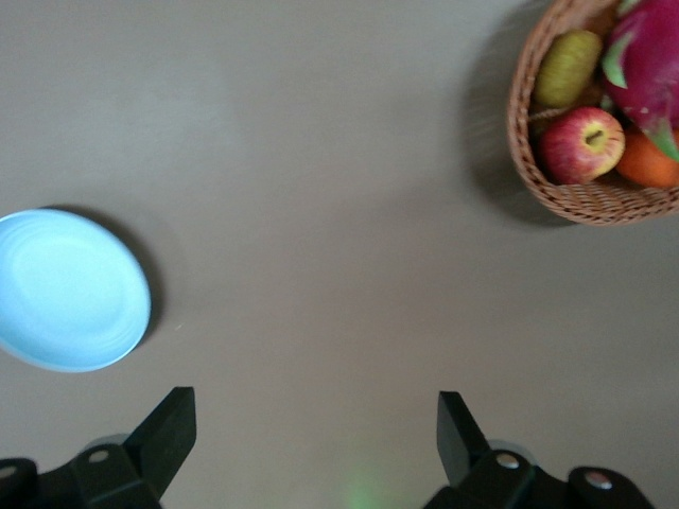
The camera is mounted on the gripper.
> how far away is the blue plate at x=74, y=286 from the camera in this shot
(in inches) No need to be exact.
19 inches
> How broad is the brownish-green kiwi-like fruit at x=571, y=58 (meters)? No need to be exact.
0.05 meters
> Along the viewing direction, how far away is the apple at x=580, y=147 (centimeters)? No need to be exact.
38 centimeters
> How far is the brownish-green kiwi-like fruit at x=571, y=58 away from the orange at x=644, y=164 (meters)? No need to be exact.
0.13 meters
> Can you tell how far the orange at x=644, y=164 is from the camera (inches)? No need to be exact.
16 inches
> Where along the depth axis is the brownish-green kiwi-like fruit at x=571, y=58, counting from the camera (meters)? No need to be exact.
0.36 meters
